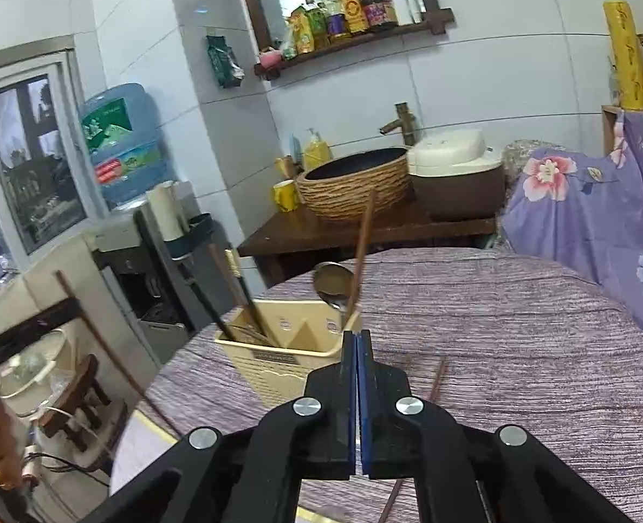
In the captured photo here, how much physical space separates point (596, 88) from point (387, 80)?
78.5cm

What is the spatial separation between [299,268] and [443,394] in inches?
33.13

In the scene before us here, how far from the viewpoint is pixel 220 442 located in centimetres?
6.5

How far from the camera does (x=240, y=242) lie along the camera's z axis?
1.153m

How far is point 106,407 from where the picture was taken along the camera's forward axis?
0.657m

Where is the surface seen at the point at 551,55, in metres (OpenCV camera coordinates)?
(0.762, -0.708, 0.767)

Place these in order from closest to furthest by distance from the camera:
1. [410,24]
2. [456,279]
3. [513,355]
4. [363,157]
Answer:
[513,355] → [456,279] → [410,24] → [363,157]

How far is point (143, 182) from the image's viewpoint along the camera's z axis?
3.225 ft

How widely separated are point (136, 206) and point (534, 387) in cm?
107.3

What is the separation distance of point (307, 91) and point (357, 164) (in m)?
0.375

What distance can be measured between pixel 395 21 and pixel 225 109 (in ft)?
2.119

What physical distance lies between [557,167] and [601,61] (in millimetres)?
646

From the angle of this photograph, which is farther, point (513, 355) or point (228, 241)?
point (228, 241)

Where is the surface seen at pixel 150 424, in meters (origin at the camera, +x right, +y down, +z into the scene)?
(-0.281, 0.261, 0.441)

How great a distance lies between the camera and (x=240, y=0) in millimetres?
1063

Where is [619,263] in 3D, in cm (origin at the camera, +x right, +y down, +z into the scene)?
(69.0, 0.8, 54.4)

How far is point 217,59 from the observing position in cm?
94.6

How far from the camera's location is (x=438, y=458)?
56 millimetres

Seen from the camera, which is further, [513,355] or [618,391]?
[513,355]

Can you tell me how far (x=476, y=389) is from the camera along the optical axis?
1.110 ft

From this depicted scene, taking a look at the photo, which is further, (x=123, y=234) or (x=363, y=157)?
(x=363, y=157)

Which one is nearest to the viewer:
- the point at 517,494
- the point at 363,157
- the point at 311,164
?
the point at 517,494

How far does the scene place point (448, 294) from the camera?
514 millimetres
